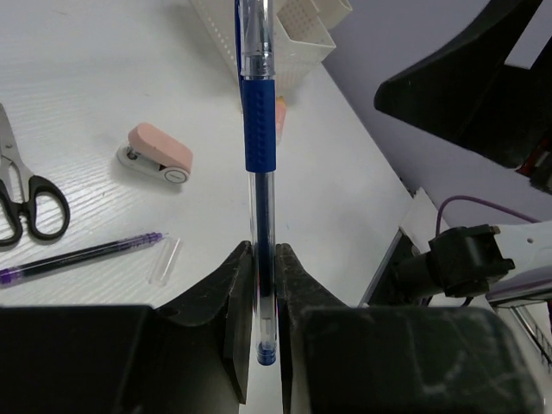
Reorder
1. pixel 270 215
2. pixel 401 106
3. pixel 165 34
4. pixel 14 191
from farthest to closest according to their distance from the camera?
pixel 165 34
pixel 14 191
pixel 401 106
pixel 270 215

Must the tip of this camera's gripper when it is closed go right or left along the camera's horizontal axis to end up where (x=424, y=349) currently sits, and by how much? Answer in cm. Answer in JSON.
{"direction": "right", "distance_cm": 2.0}

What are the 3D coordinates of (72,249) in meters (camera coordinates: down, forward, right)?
(0.028, 0.249, -0.153)

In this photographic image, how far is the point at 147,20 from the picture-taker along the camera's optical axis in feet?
1.310

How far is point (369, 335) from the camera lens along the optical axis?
0.106 feet

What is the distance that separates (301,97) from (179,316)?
1.777ft

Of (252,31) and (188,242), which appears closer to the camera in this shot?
(252,31)

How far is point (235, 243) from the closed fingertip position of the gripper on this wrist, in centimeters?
20.5

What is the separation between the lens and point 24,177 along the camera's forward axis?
24.5cm

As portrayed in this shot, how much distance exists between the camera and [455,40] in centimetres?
16.6

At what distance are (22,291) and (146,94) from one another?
0.732ft

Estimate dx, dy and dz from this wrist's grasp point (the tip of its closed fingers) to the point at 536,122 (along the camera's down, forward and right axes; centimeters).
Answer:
(-6.2, 2.2, 13.9)

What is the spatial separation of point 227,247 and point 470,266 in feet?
0.980

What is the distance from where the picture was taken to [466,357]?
1.21 inches

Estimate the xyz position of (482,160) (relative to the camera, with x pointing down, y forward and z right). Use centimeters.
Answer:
(-10.0, 65.8, 40.2)

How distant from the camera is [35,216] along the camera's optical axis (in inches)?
9.39

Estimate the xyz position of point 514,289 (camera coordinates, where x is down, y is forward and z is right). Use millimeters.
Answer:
(161, 694, 491)

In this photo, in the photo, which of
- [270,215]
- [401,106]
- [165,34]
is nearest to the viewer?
[270,215]

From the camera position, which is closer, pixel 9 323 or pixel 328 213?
pixel 9 323

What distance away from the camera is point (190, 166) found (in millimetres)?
316

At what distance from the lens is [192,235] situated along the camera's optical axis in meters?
0.321

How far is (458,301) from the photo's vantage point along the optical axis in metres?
0.610

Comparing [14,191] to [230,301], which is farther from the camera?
[14,191]

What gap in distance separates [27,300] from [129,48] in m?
0.276

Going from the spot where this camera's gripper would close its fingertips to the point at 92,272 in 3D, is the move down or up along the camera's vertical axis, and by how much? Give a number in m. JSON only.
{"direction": "down", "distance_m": 0.029}

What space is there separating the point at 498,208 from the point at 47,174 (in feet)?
2.469

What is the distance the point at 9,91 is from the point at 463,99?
0.326 metres
